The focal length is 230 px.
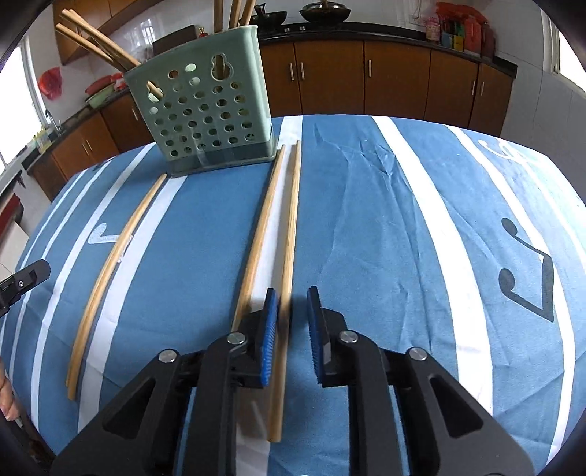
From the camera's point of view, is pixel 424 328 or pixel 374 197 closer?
pixel 424 328

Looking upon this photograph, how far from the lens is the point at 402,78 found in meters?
0.94

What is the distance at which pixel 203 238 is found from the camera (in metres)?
0.17

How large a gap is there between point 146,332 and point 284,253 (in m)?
0.11

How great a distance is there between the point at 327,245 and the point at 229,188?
113 mm

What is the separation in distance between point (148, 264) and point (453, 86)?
1.63 m

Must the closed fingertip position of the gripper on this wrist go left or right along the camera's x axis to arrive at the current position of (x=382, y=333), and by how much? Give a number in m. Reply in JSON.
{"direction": "right", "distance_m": 0.049}

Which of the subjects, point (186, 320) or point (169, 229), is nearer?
point (186, 320)

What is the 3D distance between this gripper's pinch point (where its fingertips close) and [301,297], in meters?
0.005

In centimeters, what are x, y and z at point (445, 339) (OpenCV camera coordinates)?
(8.9, 5.9, 10.0)

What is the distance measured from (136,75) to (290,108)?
123.6cm

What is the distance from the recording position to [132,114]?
113.6 centimetres

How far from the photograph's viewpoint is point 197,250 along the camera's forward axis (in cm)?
16.3

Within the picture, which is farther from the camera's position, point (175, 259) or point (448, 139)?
point (448, 139)

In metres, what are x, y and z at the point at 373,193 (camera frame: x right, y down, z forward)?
(0.068, -0.037, 0.180)

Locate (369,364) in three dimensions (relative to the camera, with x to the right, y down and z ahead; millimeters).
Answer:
(25, 40, 61)

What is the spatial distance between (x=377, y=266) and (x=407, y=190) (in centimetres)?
8.8

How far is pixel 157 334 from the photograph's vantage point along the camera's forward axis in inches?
4.79

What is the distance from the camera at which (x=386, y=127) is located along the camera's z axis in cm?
25.9

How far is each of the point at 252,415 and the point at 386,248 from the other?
5.20 inches

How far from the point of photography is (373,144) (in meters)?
0.23

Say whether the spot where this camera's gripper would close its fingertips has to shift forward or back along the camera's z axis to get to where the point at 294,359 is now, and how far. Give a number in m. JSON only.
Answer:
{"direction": "back", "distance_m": 0.021}

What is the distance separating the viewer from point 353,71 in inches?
38.24

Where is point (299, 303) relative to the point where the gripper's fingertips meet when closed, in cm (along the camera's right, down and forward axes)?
(0.3, 0.2, 0.0)

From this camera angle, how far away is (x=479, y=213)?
155mm

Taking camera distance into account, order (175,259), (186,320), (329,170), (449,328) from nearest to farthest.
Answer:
(449,328) → (186,320) → (175,259) → (329,170)

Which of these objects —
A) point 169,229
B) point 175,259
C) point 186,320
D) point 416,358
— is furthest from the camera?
point 169,229
